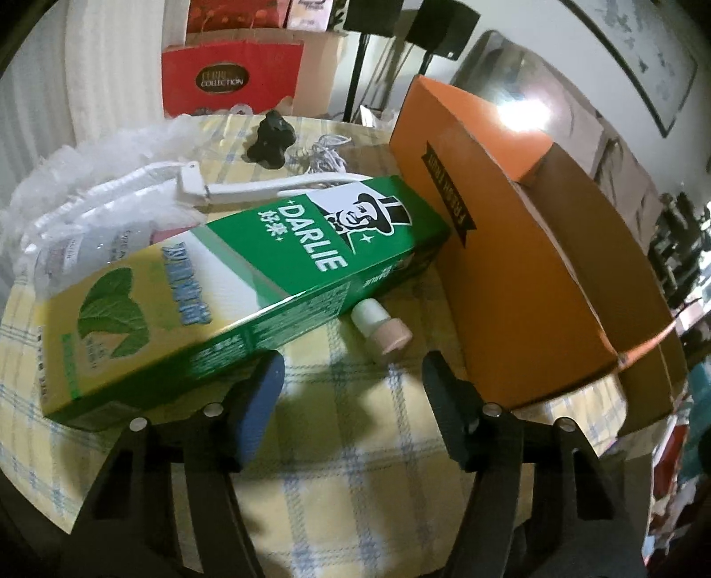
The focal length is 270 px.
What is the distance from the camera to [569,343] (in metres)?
0.080

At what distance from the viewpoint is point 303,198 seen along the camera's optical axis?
0.137m

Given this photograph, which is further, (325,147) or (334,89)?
(334,89)

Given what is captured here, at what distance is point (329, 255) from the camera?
0.394 feet

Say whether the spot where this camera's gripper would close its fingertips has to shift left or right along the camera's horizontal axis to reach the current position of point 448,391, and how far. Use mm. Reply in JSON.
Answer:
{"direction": "right", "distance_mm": 34}

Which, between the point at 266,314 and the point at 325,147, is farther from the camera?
the point at 325,147

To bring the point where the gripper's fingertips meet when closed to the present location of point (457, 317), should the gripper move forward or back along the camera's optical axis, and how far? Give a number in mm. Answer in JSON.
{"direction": "forward", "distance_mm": 33}

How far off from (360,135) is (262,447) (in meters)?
0.307

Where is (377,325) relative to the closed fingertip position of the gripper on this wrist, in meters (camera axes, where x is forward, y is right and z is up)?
(0.003, 0.012, 0.016)

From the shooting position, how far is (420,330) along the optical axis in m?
0.160

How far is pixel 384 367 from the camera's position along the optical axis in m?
0.142

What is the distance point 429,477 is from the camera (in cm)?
11.0

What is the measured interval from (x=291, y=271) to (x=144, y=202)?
4.65 inches

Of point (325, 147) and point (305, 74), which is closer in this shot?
point (325, 147)

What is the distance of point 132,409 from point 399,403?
5.28 inches

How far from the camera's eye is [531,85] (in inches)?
22.73

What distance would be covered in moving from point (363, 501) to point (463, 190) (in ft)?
0.577

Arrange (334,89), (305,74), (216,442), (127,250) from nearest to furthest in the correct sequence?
(216,442)
(127,250)
(305,74)
(334,89)

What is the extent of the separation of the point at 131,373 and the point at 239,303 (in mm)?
51

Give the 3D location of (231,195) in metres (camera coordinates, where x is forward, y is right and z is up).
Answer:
(0.151, -0.074, 0.056)

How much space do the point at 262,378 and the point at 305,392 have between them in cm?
3.8

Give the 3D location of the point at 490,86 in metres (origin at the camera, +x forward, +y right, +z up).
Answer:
(0.703, 0.500, 0.724)

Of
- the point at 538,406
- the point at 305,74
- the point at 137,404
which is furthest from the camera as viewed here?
the point at 305,74

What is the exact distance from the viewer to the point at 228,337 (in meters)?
0.094

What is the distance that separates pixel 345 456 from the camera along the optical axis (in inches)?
4.35

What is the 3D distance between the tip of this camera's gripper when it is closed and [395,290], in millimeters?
59

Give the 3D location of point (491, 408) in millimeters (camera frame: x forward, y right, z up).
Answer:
(74, 45, -39)
